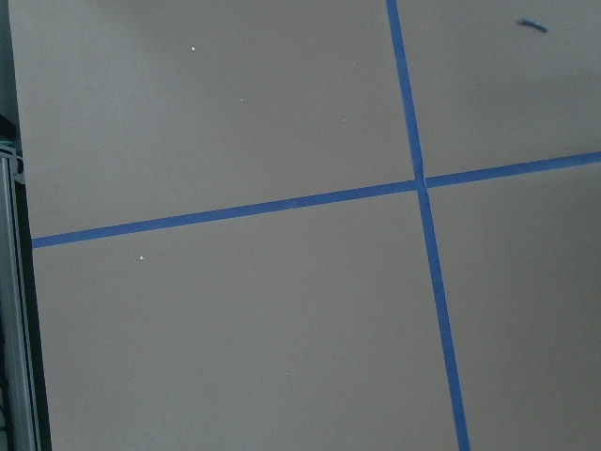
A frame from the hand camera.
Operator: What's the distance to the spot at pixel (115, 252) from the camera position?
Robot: I'd estimate 44.0 cm.
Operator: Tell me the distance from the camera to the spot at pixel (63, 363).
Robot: 43.9 cm.
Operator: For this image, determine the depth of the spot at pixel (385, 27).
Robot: Roughly 42.8 cm.
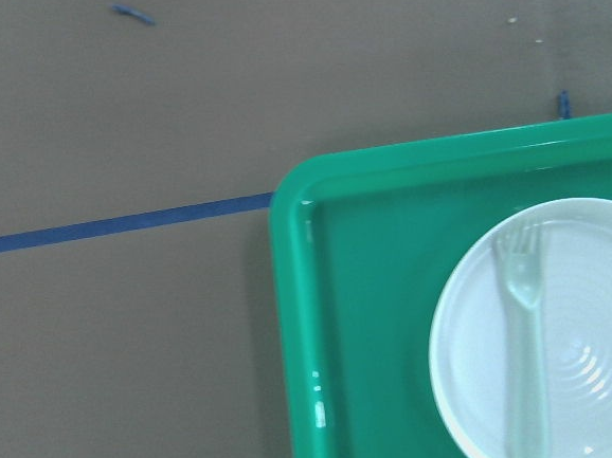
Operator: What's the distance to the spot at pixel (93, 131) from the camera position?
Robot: I'd estimate 31.7 cm.
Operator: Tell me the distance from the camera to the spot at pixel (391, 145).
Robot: 29.7 cm.
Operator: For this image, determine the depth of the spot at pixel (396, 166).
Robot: Roughly 29.8 cm.
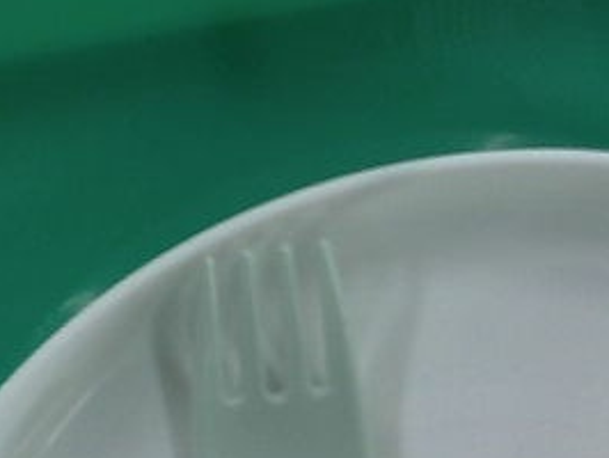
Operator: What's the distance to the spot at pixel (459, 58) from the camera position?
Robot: I'd estimate 15.8 cm.
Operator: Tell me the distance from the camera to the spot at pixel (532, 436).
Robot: 16.3 cm.
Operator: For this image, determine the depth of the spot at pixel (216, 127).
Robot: Roughly 15.7 cm.
